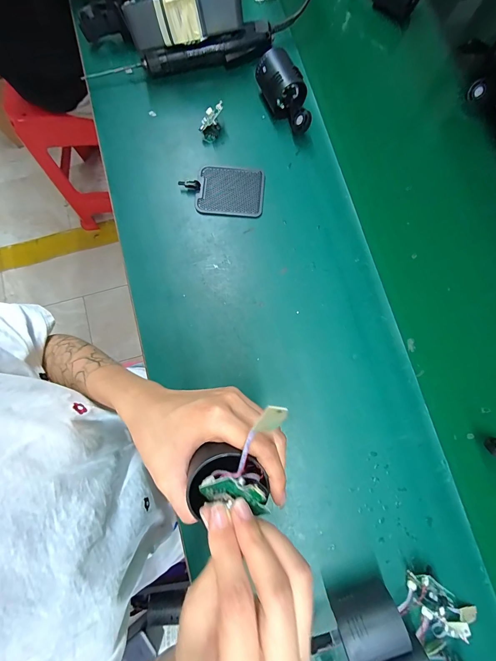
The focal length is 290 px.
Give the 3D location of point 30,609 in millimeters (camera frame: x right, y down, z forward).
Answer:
(-132, 169, 176)

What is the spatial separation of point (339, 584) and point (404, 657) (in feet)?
0.258

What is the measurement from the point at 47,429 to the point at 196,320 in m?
0.214

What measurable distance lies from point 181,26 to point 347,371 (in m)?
0.527

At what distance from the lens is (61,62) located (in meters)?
0.654

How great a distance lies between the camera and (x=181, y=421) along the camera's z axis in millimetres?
205

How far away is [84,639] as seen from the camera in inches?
7.66

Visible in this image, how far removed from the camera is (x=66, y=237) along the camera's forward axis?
1.241 m

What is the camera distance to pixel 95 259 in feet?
4.085

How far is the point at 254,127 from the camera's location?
1.504ft

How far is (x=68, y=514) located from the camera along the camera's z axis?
0.725ft

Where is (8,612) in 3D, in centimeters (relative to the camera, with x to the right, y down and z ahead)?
(-13.8, 16.2, 16.7)

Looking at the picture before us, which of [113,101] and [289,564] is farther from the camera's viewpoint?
[113,101]

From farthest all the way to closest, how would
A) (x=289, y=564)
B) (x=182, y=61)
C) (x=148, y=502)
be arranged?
(x=182, y=61)
(x=148, y=502)
(x=289, y=564)

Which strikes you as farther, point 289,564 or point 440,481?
point 440,481

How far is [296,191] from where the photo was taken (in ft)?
1.459

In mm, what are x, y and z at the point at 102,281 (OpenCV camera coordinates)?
(-611, -206, 1222)

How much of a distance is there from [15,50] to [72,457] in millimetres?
862

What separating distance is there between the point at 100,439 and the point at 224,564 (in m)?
0.188

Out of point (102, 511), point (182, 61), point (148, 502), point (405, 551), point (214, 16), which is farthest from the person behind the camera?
point (182, 61)

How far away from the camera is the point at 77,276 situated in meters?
1.244

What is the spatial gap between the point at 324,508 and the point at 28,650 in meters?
0.298
